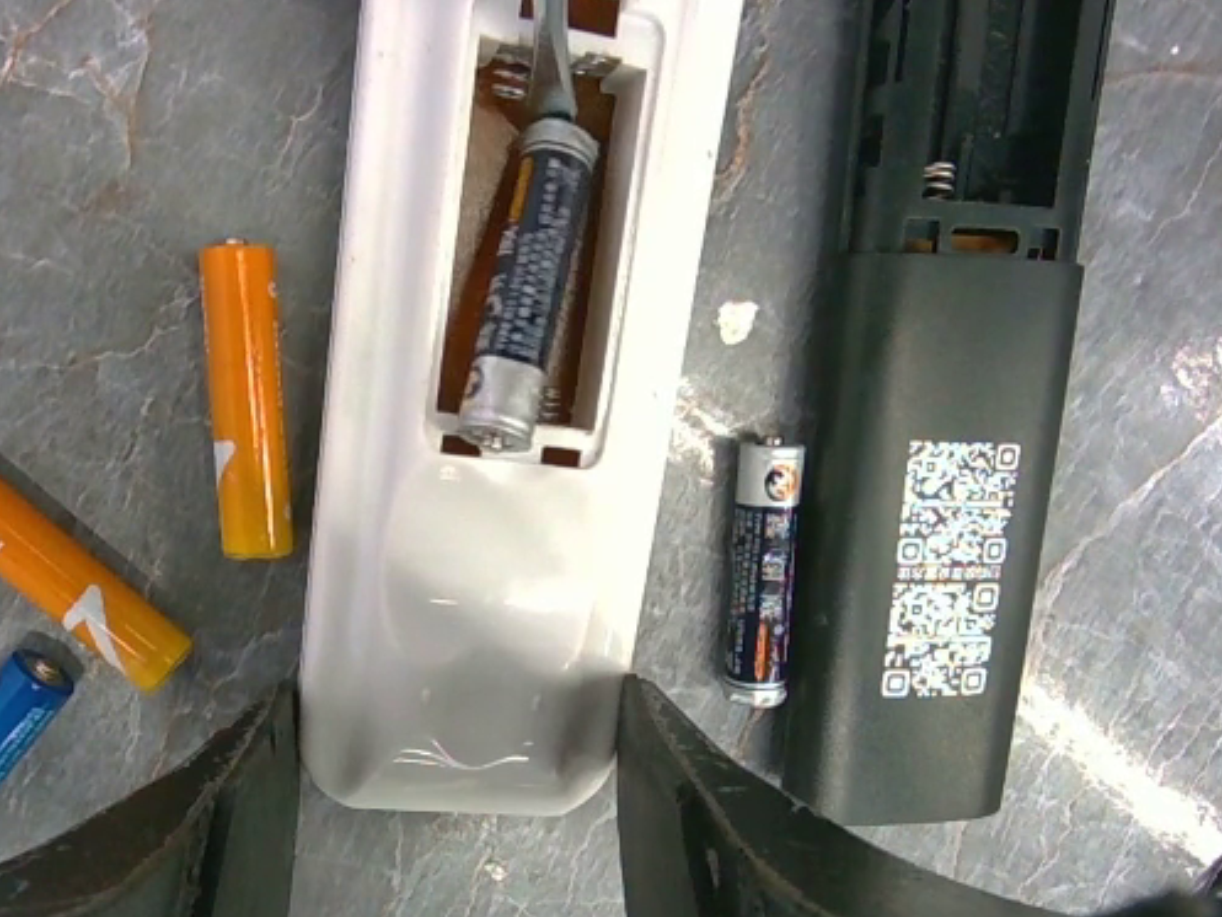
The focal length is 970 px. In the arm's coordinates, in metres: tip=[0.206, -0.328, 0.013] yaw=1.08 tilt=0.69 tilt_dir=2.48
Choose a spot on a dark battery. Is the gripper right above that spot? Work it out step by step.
Dark battery: pixel (768, 465)
Spot straight below the gripper: (459, 710)
Gap right in the image ~ 0.047 m
Gap up in the image ~ 0.037 m
Image right, in the arm's axes = (cos(yaw), sin(yaw)) = (cos(1.08), sin(1.08)) = (0.471, 0.882)
Image up, in the arm's axes = (-sin(yaw), cos(yaw)) = (-0.882, 0.471)
Move = gap right * image right + gap up * image up = 0.047 * (0.471, 0.882) + 0.037 * (-0.882, 0.471) = (-0.010, 0.059) m
Goal = tip + move = (0.206, -0.328) + (-0.010, 0.059) = (0.196, -0.269) m
Distance to move = sqrt((-0.010)**2 + 0.059**2) = 0.060 m
Lined up (within 0.02 m)? 0.060 >= 0.02, so no
